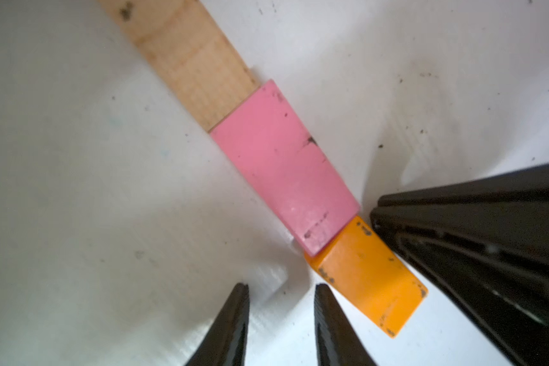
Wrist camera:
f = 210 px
Input: Can you estimate how wide the orange block at (366, 278) actually is?
Output: 2.8 centimeters
Input: In three-dimensional space, how far apart are the light pink block at (282, 168) and the plain wood block at (182, 51)?
Output: Roughly 4.8 centimeters in a straight line.
Input: Ranking the white worktop at (76, 181) and the orange block at (366, 278) by distance from the camera, which comes out farther?
Output: The orange block, it's more distant.
